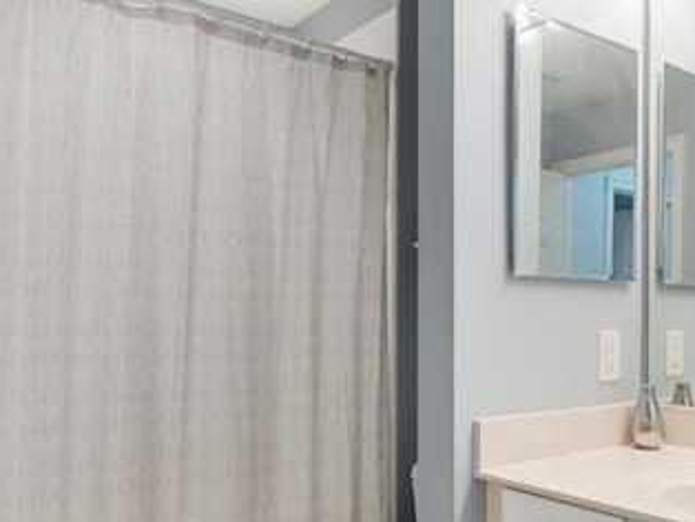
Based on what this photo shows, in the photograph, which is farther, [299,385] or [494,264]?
[299,385]

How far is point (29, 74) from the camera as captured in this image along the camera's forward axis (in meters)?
1.97

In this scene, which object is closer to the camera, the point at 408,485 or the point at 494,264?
the point at 494,264

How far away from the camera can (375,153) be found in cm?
241

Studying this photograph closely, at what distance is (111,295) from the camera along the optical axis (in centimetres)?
199

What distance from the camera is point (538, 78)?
1496 mm

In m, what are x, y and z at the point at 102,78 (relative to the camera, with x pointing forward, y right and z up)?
(2.06, -0.64, 0.49)

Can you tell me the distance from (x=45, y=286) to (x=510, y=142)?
125 cm

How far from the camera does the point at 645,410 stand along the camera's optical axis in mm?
1499

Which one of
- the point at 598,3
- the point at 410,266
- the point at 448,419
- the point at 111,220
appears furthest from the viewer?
the point at 410,266

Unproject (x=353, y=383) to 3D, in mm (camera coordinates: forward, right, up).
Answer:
(2307, 29, -421)

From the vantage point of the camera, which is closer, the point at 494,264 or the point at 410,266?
the point at 494,264

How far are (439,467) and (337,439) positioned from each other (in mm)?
925

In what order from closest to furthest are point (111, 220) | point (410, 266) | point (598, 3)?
point (598, 3) → point (111, 220) → point (410, 266)

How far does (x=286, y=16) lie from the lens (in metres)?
2.91

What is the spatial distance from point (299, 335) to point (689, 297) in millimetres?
1205

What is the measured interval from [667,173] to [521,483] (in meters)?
0.91

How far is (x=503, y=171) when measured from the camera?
4.78 ft

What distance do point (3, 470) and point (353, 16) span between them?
185cm

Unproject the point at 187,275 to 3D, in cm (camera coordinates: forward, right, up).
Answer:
(211, -45, -5)

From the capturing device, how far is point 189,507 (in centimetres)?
203

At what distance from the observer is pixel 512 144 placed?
146 cm

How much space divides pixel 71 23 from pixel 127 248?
0.61m
